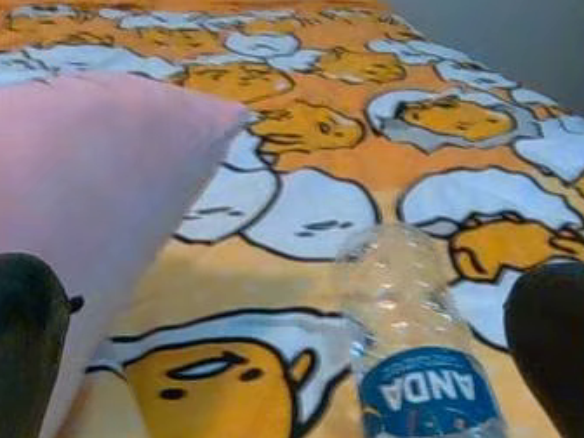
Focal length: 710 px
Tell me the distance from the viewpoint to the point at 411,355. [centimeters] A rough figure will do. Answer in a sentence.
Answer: From the viewpoint of this photo, the point at 411,355 is 31 centimeters away.
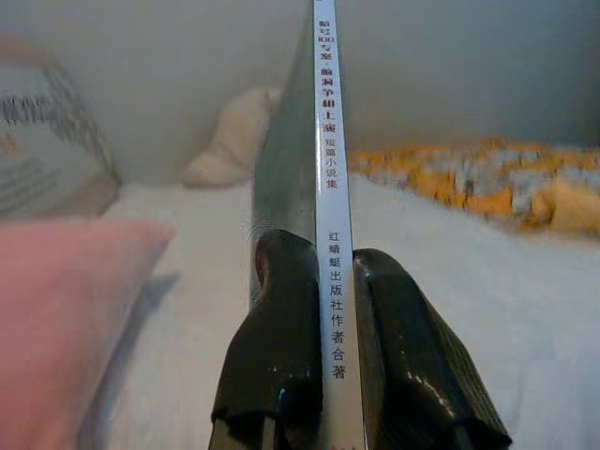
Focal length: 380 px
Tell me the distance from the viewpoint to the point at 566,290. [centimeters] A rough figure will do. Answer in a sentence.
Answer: From the viewpoint of this photo, the point at 566,290 is 47 centimeters away.
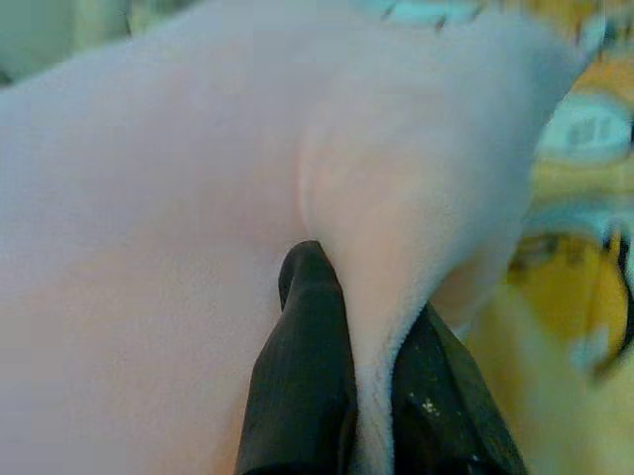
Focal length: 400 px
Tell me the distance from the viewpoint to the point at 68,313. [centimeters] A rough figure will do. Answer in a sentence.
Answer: From the viewpoint of this photo, the point at 68,313 is 10 centimeters away.
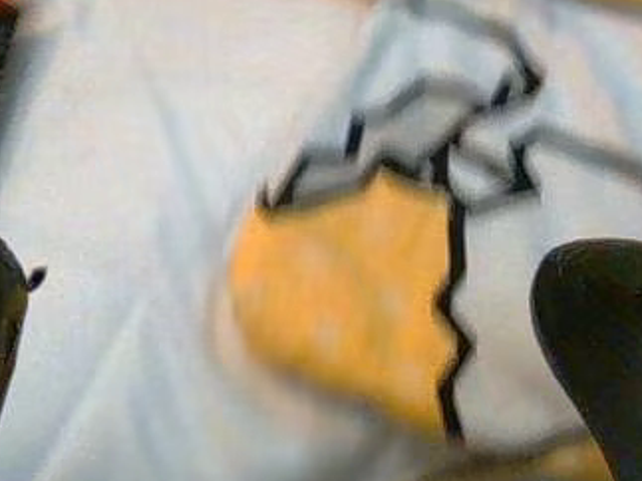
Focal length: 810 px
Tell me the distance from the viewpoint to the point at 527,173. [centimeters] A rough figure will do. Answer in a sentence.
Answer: From the viewpoint of this photo, the point at 527,173 is 31 centimeters away.
